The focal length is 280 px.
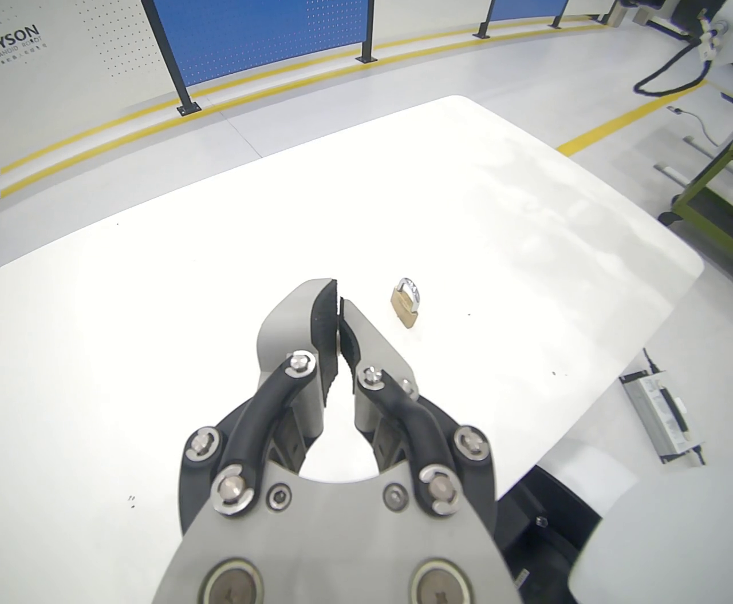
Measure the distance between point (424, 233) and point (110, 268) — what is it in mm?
458

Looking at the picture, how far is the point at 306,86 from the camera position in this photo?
1.886 meters

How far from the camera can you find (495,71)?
82.14 inches

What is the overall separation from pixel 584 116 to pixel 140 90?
2.969 m

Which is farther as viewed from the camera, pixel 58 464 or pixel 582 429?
pixel 582 429

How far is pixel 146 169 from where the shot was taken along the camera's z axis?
1446 millimetres

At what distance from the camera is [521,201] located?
0.444 m

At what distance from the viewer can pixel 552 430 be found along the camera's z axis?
0.275 m

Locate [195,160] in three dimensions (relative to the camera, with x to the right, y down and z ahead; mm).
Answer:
(-837, -804, 1478)

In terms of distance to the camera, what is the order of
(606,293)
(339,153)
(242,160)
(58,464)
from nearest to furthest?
(58,464)
(606,293)
(339,153)
(242,160)

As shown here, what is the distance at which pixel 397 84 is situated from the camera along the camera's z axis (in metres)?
1.923

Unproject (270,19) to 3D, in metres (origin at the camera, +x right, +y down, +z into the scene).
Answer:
(-0.487, -1.836, 1.631)

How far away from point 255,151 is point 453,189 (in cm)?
143.3

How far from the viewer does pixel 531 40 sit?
99.20 inches

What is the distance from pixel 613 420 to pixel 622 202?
79.5 cm

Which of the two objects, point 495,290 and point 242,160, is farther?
point 242,160

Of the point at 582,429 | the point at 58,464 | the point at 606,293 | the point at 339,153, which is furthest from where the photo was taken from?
the point at 582,429

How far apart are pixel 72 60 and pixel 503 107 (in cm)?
261.3

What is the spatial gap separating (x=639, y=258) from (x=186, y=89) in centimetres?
249.9

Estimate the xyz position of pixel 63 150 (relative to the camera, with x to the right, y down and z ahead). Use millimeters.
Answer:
(-1741, -957, 1524)

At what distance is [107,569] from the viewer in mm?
214

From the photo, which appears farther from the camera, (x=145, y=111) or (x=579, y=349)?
(x=145, y=111)

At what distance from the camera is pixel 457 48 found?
7.488 feet
